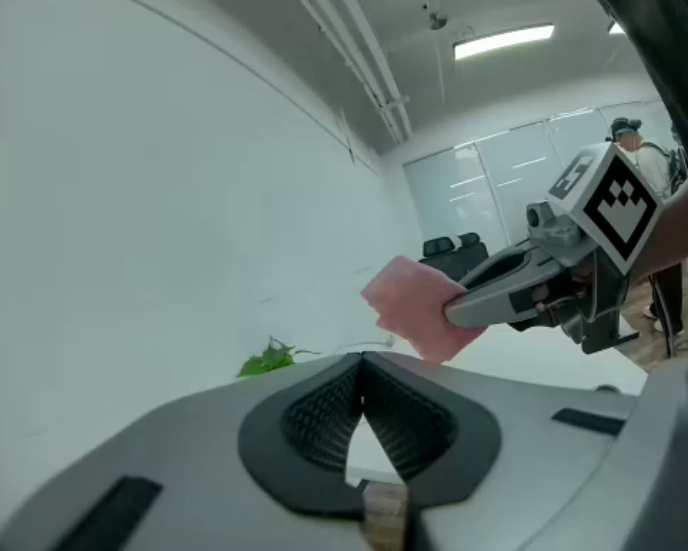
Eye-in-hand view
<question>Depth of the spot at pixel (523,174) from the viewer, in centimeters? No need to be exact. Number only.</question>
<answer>210</answer>
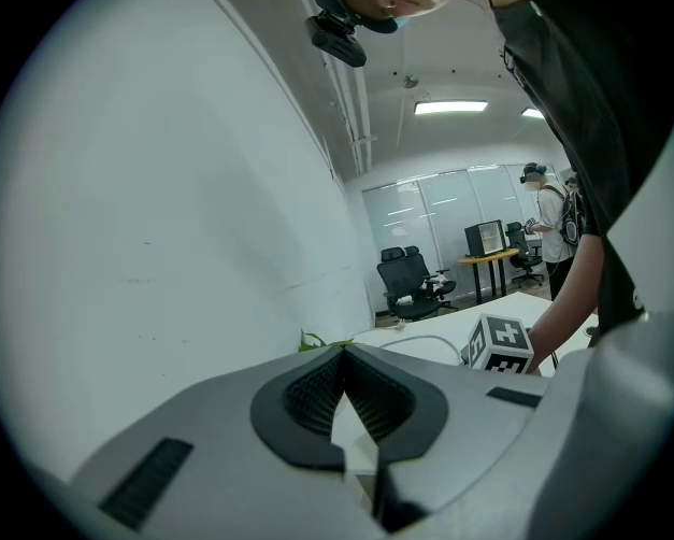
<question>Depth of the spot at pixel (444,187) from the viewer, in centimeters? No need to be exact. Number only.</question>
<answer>247</answer>
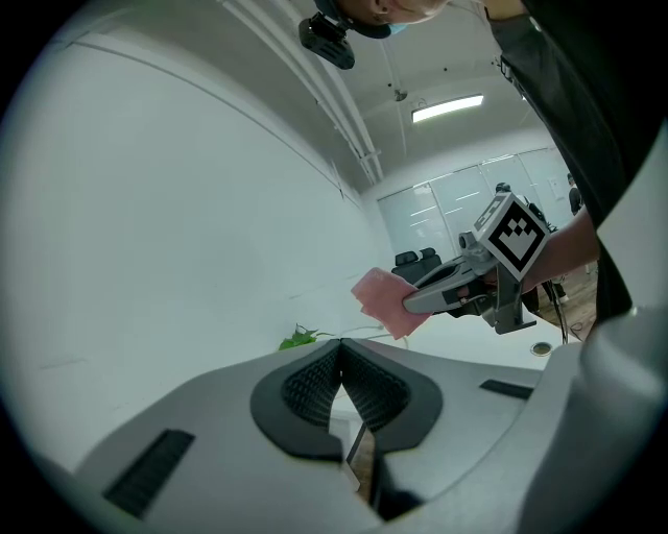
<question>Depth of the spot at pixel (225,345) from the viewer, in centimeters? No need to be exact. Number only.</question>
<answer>38</answer>
